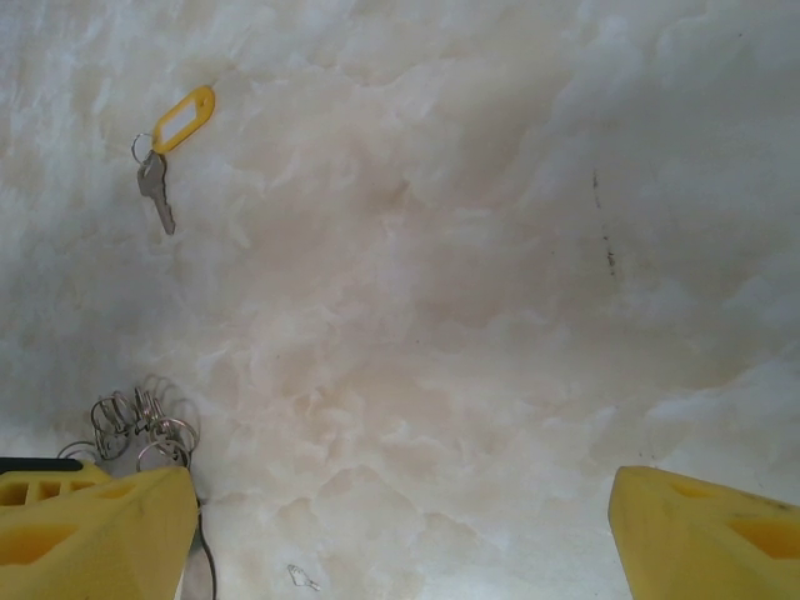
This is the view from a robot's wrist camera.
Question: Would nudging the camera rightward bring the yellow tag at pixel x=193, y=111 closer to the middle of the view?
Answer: No.

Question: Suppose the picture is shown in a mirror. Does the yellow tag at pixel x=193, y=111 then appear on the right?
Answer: Yes.

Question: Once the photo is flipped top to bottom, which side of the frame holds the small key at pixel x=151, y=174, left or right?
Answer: Left.

